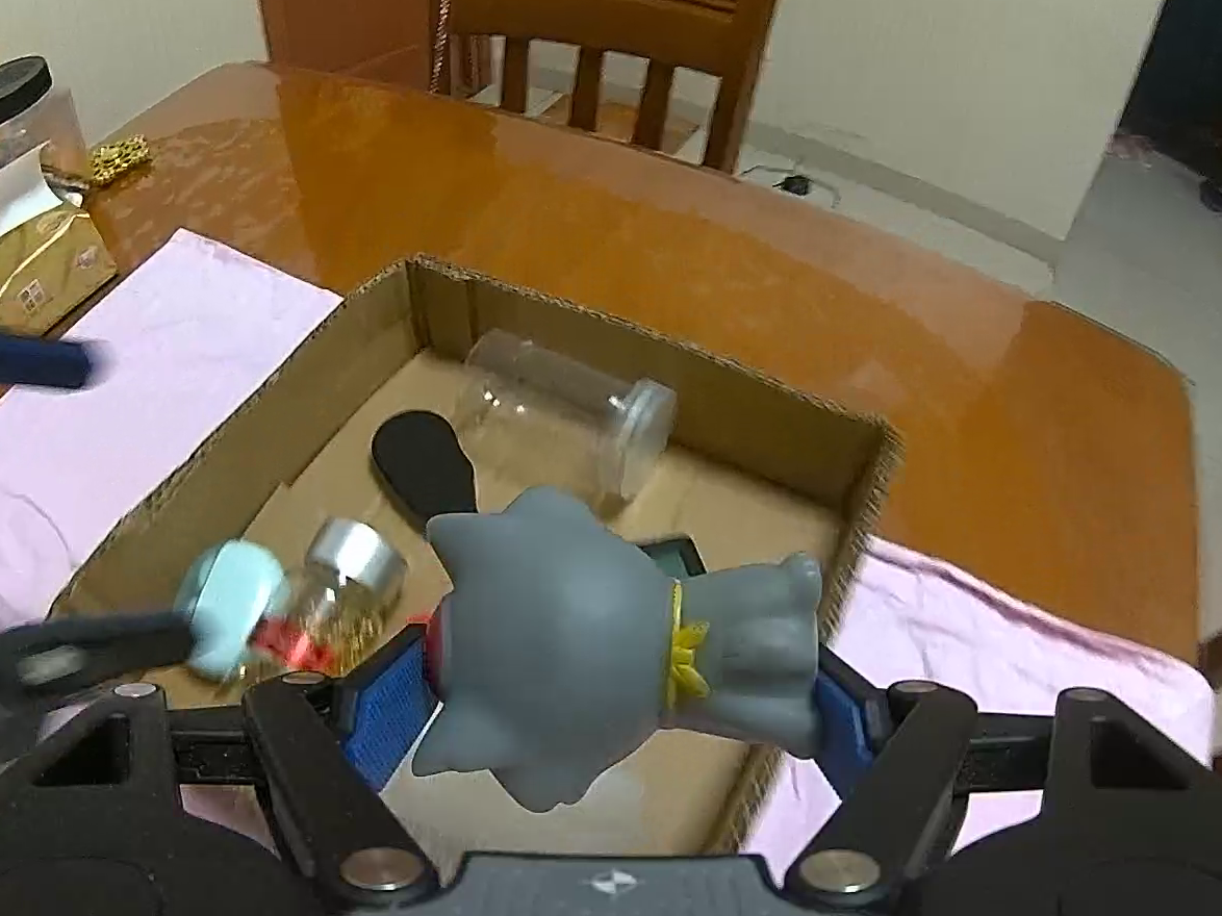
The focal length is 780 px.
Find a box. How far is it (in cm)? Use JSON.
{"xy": [867, 502], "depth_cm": 29.5}
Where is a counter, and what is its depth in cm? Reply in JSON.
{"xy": [742, 252], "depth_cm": 49.3}
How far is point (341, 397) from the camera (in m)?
0.36
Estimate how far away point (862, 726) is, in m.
0.10
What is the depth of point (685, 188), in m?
0.54
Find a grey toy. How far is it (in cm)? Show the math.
Position in the image: (597, 637)
Endpoints: (430, 643), (818, 666)
Size in the image = √((818 - 430)² + (666 - 643)²) = 389 px
Actual size ≈ 6.0 cm
Depth = focal length · actual size / size in the image = 780 · 6.0 / 389 = 12.0 cm
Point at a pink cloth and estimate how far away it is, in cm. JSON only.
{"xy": [119, 377], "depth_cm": 39.7}
